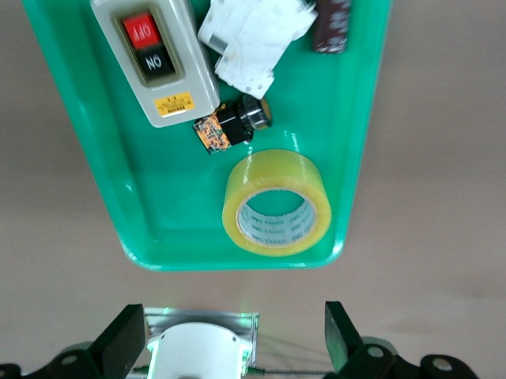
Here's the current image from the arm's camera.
The depth of the green tray at 182,197 is 358 millimetres.
Distance from the claw tips to the dark component at 332,28 is estimated at 208 millimetres.
In the left-right direction, the green tray at 182,197 is displaced from the claw by 75 millimetres to the left.
In the gripper's forward direction, the gap from the tips to the tape at 276,203 measures 204 millimetres.
Moving straight along its axis, the tool tip reaches the level of the grey switch box at 154,59 after 66 millimetres.
Measured against the claw, the tape at 276,203 lies right.
To bring the tool in line with the grey switch box at 154,59, nudge it left.
